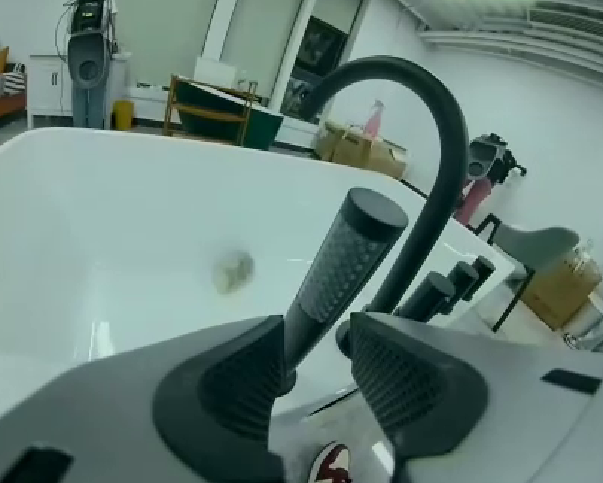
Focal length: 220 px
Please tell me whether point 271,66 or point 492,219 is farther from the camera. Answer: point 271,66
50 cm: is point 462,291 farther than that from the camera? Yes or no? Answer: no
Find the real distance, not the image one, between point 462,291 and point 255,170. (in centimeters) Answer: around 69.6 cm
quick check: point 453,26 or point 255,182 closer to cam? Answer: point 255,182
